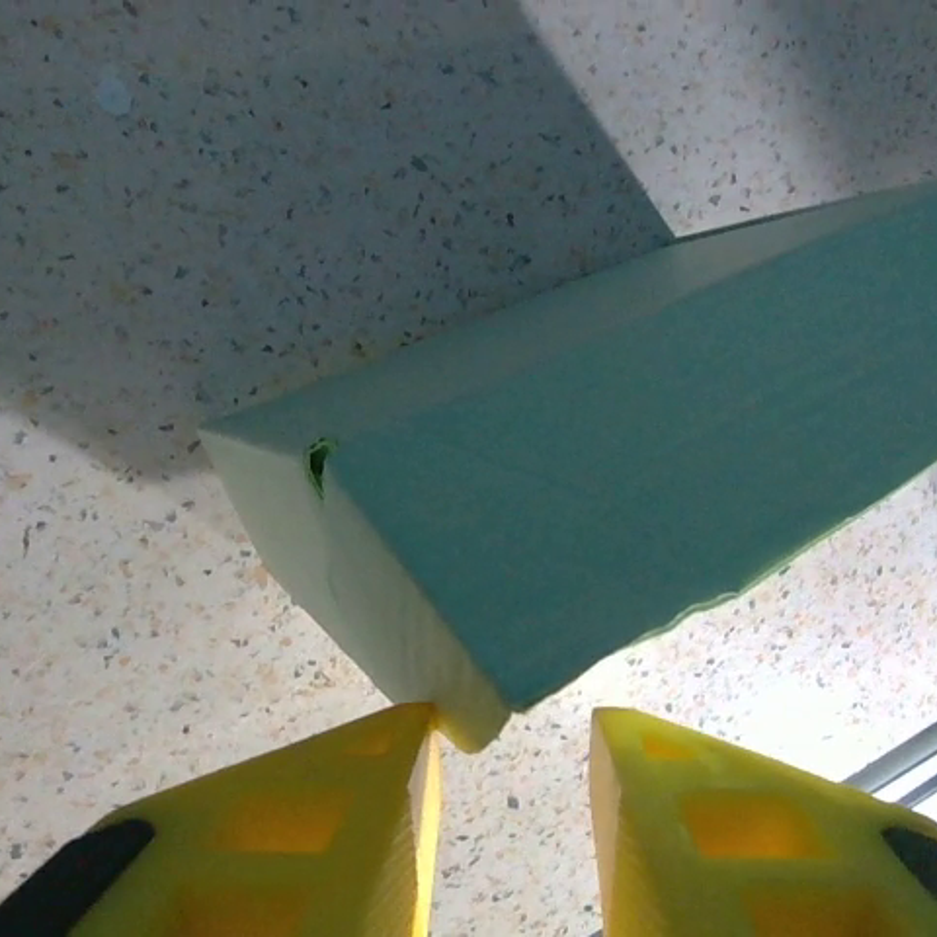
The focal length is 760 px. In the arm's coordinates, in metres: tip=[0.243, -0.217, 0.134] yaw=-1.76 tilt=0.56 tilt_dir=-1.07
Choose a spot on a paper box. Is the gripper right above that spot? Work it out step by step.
Paper box: pixel (701, 410)
Where the gripper would land: (317, 543)
Offset right in the picture ≈ 0.028 m
Offset up in the picture ≈ 0.040 m
Picture right, in the arm's axes = (cos(yaw), sin(yaw)) = (cos(-1.76), sin(-1.76)) = (-0.188, -0.982)
Picture up, in the arm's axes = (-sin(yaw), cos(yaw)) = (0.982, -0.188)
Move = offset right × picture right + offset up × picture up = 0.028 × (-0.188, -0.982) + 0.040 × (0.982, -0.188) = (0.034, -0.035) m
Goal = tip + move = (0.243, -0.217) + (0.034, -0.035) = (0.277, -0.252) m
Distance to move = √(0.034² + (-0.035)²) = 0.049 m
Lined up (within 0.02 m)? 0.049 ≥ 0.02, so no
